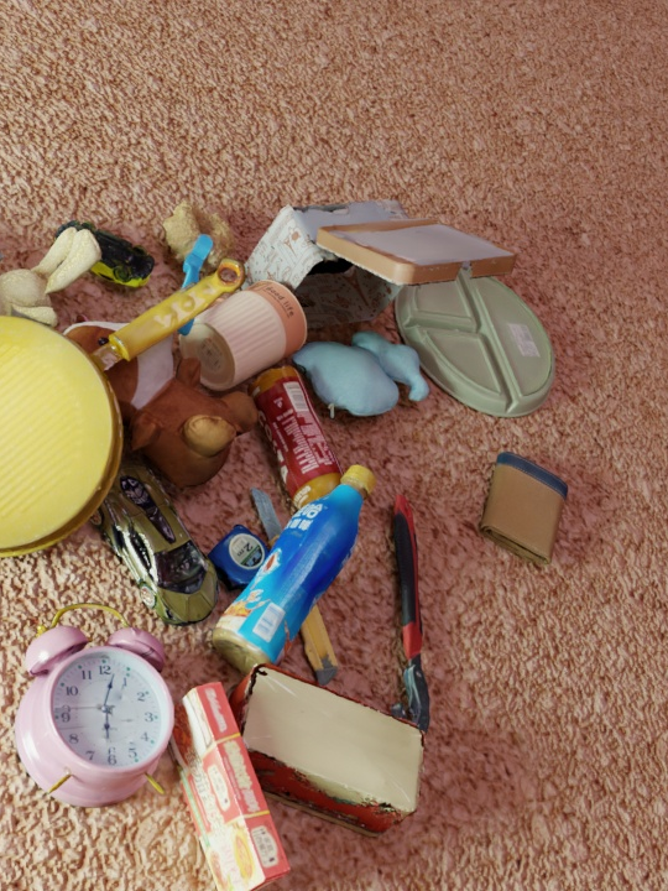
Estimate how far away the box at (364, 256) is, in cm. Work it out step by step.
Endpoints: (246, 272), (510, 252)
Physical size ≈ 27.9 cm
Size in pixels = √((510 − 246)² + (272 − 252)²) = 265 px
Focal length ≈ 1140 px
Depth = focal length × physical size / size in pixels = 1140 × 27.9 / 265 = 120.0 cm
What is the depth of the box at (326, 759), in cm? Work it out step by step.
Endpoints: (231, 706), (418, 786)
Physical size ≈ 16.8 cm
Size in pixels = √((418 − 231)² + (786 − 706)²) = 203 px
Depth = focal length × physical size / size in pixels = 1140 × 16.8 / 203 = 94.3 cm
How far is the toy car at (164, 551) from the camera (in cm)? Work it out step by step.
Endpoints: (116, 475), (205, 618)
Physical size ≈ 14.8 cm
Size in pixels = √((205 − 116)² + (618 − 475)²) = 168 px
Depth = focal length × physical size / size in pixels = 1140 × 14.8 / 168 = 100.4 cm
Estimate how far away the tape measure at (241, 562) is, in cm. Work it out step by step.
Endpoints: (259, 537), (219, 577)
Physical size ≈ 5.2 cm
Size in pixels = √((259 − 219)² + (577 − 537)²) = 57 px
Depth = focal length × physical size / size in pixels = 1140 × 5.2 / 57 = 104.0 cm
